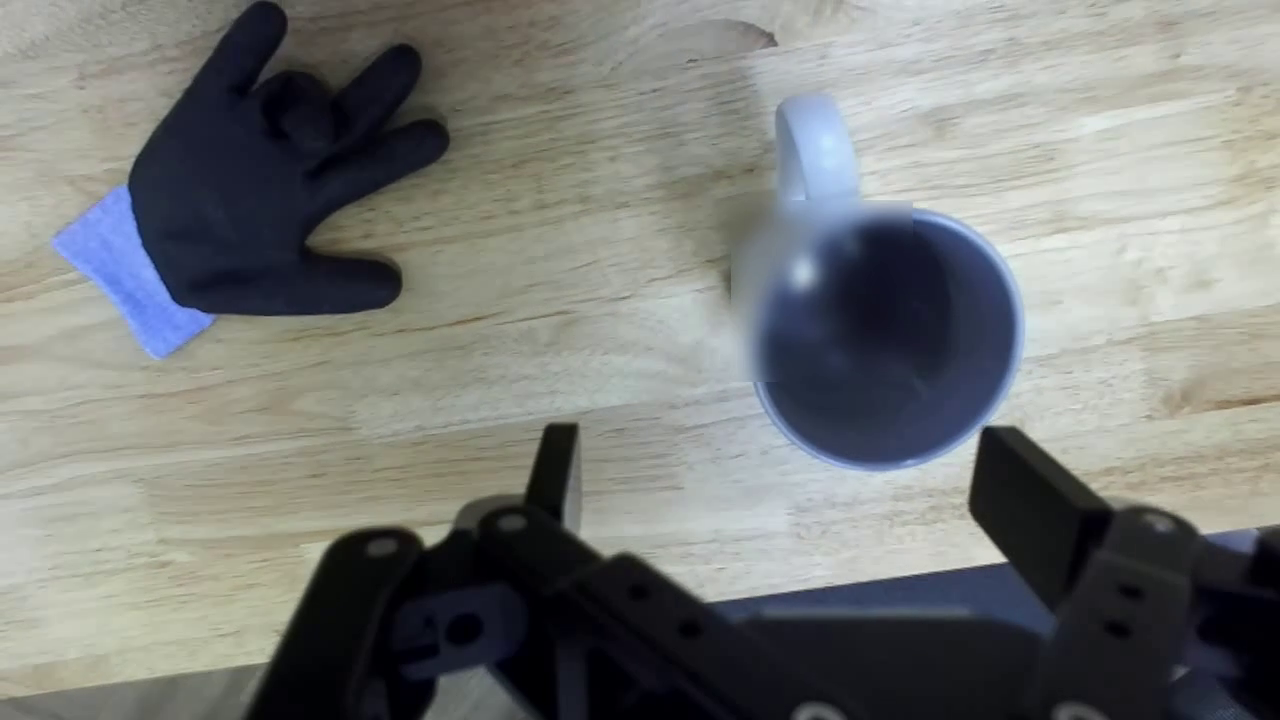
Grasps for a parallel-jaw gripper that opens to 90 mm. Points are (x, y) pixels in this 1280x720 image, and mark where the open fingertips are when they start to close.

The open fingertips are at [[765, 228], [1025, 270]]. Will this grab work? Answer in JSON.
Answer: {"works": true}

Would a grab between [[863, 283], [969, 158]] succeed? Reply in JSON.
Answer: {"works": true}

